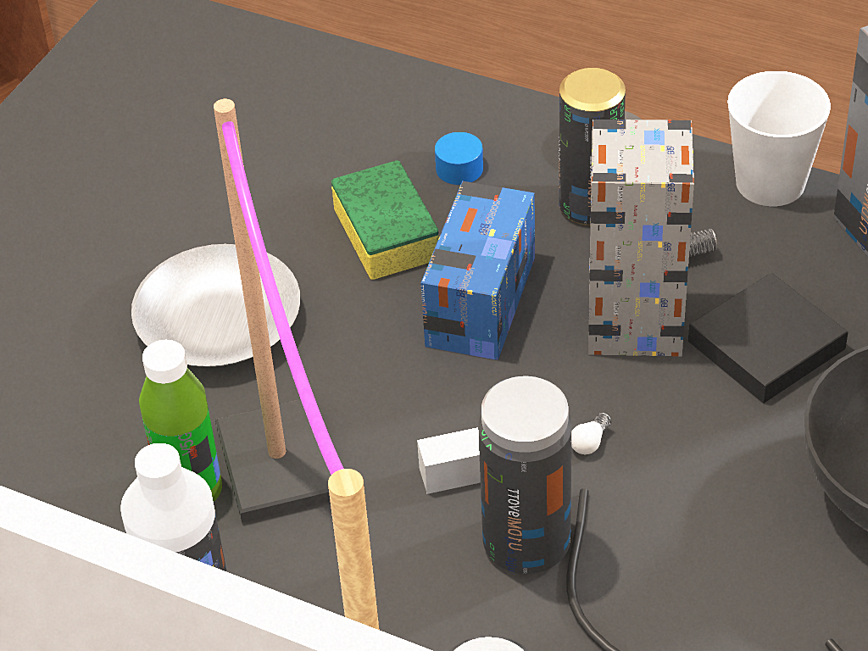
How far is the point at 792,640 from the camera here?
1.417m

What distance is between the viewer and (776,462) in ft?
5.009

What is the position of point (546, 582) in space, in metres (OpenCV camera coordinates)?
(0.081, 0.185, 1.460)

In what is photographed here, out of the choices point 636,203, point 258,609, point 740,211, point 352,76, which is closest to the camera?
point 258,609

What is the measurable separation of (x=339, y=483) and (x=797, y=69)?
2310mm

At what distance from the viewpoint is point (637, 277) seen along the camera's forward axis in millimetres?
1542

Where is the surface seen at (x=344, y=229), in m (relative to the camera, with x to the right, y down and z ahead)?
(-0.076, -0.082, 1.717)

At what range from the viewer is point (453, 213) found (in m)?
1.620

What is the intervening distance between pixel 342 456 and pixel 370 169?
0.943ft

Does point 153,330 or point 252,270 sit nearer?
point 252,270

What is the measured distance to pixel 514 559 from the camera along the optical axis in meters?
1.449

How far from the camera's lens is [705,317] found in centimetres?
160.3

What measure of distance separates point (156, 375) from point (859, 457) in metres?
0.527

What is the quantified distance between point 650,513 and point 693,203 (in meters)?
0.337

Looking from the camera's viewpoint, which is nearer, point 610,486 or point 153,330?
point 610,486

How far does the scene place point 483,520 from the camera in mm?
1451

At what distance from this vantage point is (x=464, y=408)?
5.171 feet
